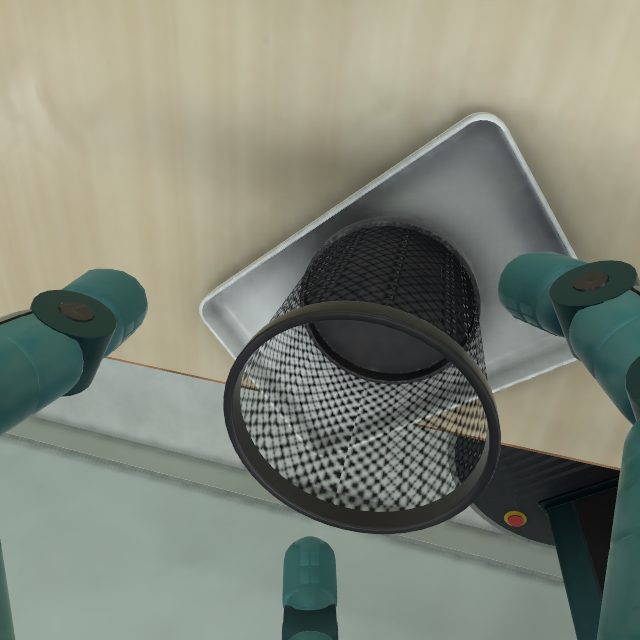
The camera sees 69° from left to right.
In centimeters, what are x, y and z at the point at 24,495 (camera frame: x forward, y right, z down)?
(142.4, -90.7, 53.9)

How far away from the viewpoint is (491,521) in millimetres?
1080

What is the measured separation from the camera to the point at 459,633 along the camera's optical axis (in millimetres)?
1169

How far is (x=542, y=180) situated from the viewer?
186 mm

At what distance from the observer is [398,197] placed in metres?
0.20

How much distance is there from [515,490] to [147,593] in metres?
0.95

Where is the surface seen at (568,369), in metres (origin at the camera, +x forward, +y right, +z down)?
(0.219, 0.117, 0.023)

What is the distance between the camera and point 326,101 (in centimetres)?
19.2

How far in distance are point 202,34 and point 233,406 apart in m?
0.15

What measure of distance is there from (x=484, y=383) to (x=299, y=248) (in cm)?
12.6

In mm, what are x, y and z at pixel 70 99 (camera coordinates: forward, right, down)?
(218, -117, -104)

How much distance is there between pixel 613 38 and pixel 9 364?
0.20 metres

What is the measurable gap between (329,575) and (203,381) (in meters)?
1.33

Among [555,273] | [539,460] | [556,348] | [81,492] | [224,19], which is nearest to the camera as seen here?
[555,273]

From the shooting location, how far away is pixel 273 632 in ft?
3.73

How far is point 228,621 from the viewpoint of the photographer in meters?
1.15

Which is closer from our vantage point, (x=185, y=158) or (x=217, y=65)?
(x=217, y=65)

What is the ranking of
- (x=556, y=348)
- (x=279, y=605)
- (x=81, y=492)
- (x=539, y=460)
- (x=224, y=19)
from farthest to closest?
(x=81, y=492) > (x=279, y=605) > (x=539, y=460) > (x=556, y=348) > (x=224, y=19)

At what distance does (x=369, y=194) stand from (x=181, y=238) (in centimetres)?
10.0

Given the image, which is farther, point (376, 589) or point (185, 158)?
point (376, 589)

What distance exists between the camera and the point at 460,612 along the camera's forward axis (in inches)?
47.87

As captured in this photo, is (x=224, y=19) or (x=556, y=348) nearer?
(x=224, y=19)

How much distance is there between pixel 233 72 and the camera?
0.642 feet
